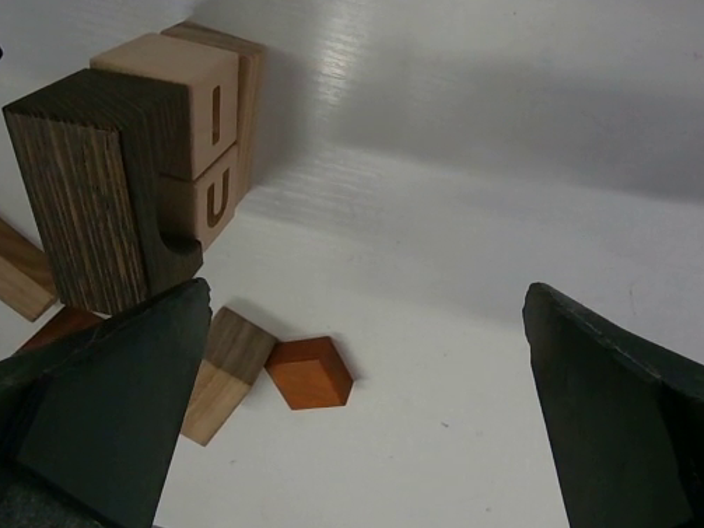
> Which one, the tan block near (203, 67) or the dark wooden block near (95, 136), is not the rightmost of the two? Format: JSON
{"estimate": "the dark wooden block"}
> Answer true or false: the tan block near (203, 67) is to the right of the dark wooden block near (95, 136). Format: JSON
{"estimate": "true"}
